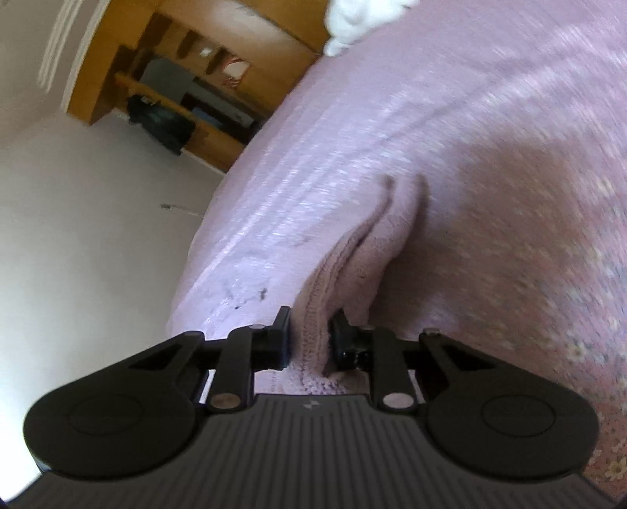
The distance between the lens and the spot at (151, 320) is 174.7 cm.
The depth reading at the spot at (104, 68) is 184.9 cm.
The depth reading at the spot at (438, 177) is 22.8 cm.
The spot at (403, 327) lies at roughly 18.9 cm from the camera.
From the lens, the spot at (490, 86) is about 21.4 cm away.
